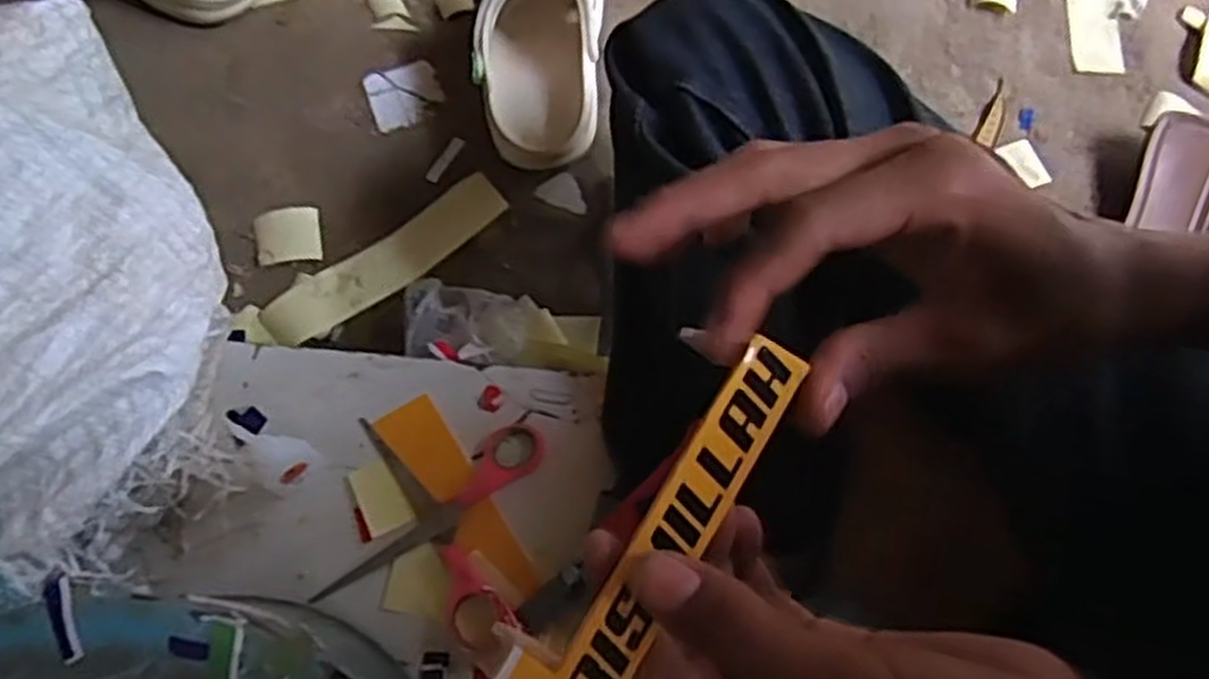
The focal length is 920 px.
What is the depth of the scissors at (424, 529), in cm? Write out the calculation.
Opposite edges: (318, 604), (525, 424)
Physical span across the line of sight ~ 15.8 cm
Span in the image = sqrt((525 - 318)**2 + (604 - 424)**2) = 274 px
Distance = focal length * physical span / span in the image = 920 * 15.8 / 274 = 53.1 cm
